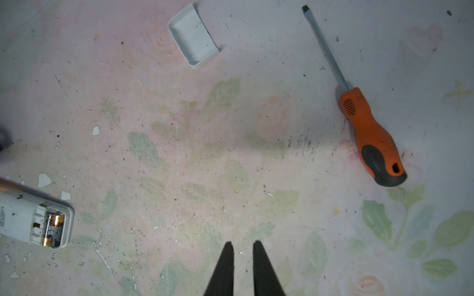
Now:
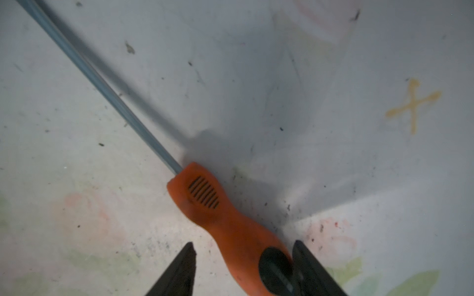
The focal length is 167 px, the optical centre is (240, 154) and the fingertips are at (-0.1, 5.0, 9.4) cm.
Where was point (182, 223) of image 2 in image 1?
[324, 129]
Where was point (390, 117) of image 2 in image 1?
[447, 97]
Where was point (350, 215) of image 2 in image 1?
[421, 150]
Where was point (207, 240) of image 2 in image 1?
[334, 145]
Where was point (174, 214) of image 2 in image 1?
[323, 123]
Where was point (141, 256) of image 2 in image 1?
[290, 146]
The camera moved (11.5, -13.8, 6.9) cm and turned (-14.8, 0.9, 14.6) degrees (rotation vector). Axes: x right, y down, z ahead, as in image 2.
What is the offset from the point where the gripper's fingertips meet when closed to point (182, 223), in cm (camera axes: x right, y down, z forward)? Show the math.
Same point in image 1: (324, 129)
Lens distortion: small
Corrected for the turn = (324, 129) rotated by (14.8, -0.9, -14.6) degrees = (313, 60)
Disparity in y = 60 - 223 = -163 px
Pixels from centre = 60 - 154 = -94 px
Depth = (focal length * move down - pixels from centre * move ahead) / disparity = (167 * (-13.8) - (-94) * 6.9) / (-163) = (-2304.6 - (-648.6)) / (-163) = -1656 / (-163) = 10.2 cm
Right of the camera ≈ -3.5 cm
Down from the camera ≈ 3.9 cm
From the fingertips = (right, down, depth) - fingertips = (-3.5, 3.9, 10.2) - (-0.1, 5.0, 9.4) = (-3.4, -1.1, 0.8) cm
Between the fingers? maybe
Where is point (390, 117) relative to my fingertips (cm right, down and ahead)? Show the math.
Same point in image 1: (447, 97)
Lens distortion: small
Corrected for the turn = (447, 97) rotated by (14.8, -0.9, -14.6) degrees = (448, -17)
Disparity in y = -17 - 117 = -134 px
Pixels from centre = -17 - 154 = -171 px
Depth = (focal length * move down - pixels from centre * move ahead) / disparity = (167 * (-13.8) - (-171) * 6.9) / (-134) = (-2304.6 - (-1179.9)) / (-134) = -1124.7 / (-134) = 8.4 cm
Right of the camera = (x - centre x) * depth / focal length = (390 - 240) * 8.4 / 167 = 7.5 cm
Down from the camera = (y - centre y) * depth / focal length = (117 - 154) * 8.4 / 167 = -1.9 cm
From the fingertips = (right, down, depth) - fingertips = (7.5, -1.9, 8.4) - (-0.1, 5.0, 9.4) = (7.6, -6.9, -1.0) cm
Between the fingers? no
